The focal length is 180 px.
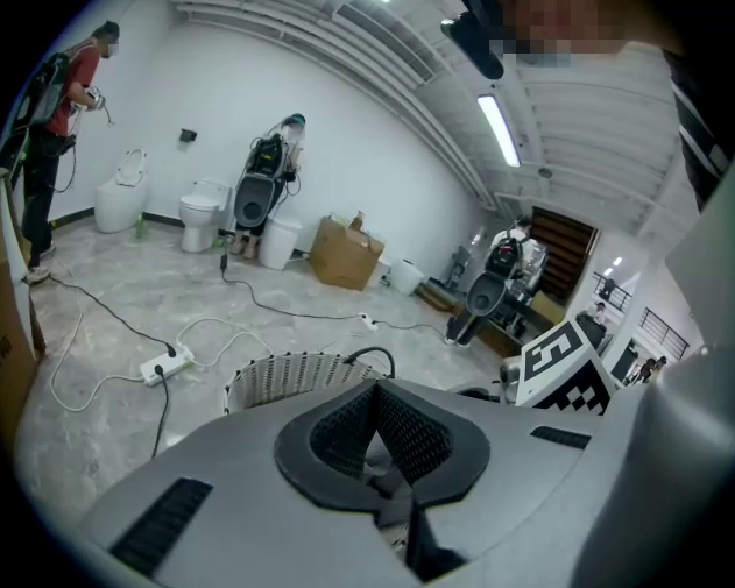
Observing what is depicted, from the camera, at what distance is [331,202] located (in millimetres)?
2204

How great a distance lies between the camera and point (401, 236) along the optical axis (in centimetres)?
301.8

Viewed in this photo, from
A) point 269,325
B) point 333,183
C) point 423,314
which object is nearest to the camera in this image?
point 269,325

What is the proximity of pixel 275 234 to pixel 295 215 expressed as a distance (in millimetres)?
771

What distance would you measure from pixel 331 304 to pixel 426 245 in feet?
8.65

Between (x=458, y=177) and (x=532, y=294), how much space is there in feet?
8.66

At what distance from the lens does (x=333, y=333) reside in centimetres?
118.3

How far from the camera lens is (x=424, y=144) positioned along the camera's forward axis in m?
2.28

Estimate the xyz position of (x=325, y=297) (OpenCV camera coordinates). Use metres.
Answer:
(-0.391, 0.033, 1.620)

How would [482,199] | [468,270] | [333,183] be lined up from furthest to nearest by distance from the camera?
[468,270], [482,199], [333,183]

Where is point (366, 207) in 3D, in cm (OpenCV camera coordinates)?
(-2.2, -128.2, 246.4)

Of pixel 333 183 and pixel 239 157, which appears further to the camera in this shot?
pixel 333 183

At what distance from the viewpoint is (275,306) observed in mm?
1145

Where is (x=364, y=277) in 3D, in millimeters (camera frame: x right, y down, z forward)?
(-41, -194, 2084)

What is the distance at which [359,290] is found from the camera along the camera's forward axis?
2161 mm

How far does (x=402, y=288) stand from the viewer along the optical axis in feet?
9.89

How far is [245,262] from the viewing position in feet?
4.88

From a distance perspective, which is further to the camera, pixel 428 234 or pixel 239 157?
pixel 428 234

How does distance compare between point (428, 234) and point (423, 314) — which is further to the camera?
point (428, 234)

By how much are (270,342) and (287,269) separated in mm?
1122

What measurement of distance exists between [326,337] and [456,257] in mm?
3926

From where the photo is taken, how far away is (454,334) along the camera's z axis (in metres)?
1.89

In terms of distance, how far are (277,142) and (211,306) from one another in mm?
1369
